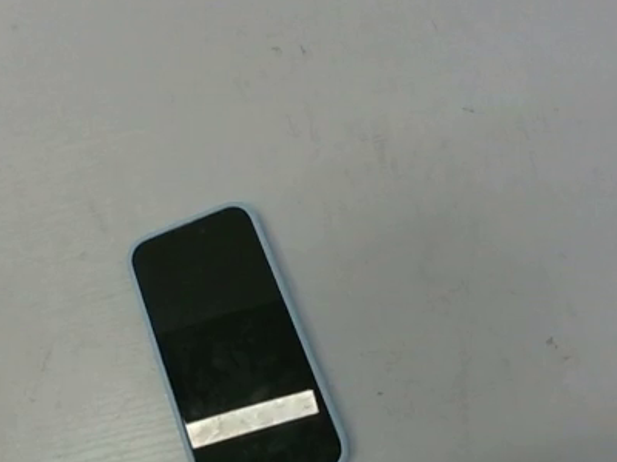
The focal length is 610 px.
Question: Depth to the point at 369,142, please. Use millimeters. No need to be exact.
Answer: ~305 mm.

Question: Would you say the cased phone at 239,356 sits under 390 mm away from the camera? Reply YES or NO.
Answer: YES.

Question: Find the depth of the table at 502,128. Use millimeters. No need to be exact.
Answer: ~301 mm.

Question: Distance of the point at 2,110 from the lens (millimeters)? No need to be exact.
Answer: ~317 mm.

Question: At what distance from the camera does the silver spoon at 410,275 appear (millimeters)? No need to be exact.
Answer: Not in the image.

